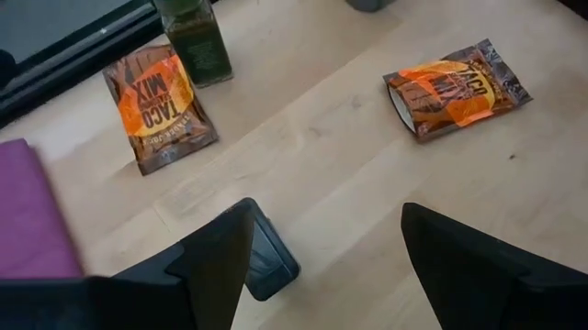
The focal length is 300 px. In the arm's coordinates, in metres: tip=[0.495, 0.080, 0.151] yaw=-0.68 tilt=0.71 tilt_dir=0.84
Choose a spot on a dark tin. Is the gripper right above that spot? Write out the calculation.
Dark tin: at (267, 264)
Going straight down, the gripper lands at: (302, 254)
Error right in the image ≈ -0.024 m
Error up in the image ≈ -0.012 m
Image right, in the arm's axes = (cos(yaw), sin(yaw)) = (cos(-0.68), sin(-0.68)) = (0.778, -0.629)
Image up, in the arm's axes = (-sin(yaw), cos(yaw)) = (0.629, 0.778)
Move = error right * image right + error up * image up = -0.024 * (0.778, -0.629) + (-0.012) * (0.629, 0.778) = (-0.026, 0.006) m
Target = tip + move = (0.495, 0.080) + (-0.026, 0.006) = (0.469, 0.086) m
Distance to move = sqrt((-0.026)^2 + 0.006^2) = 0.027 m
Lined up (within 0.02 m)? 0.027 >= 0.02, so no
